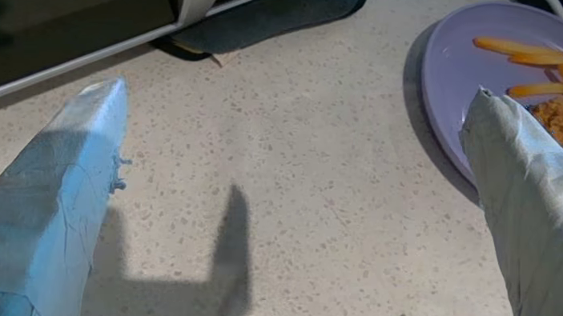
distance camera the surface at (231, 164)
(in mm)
Roughly 329 mm
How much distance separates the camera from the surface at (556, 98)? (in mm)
Roughly 385 mm
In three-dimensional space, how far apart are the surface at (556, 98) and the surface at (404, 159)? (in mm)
Roughly 125 mm
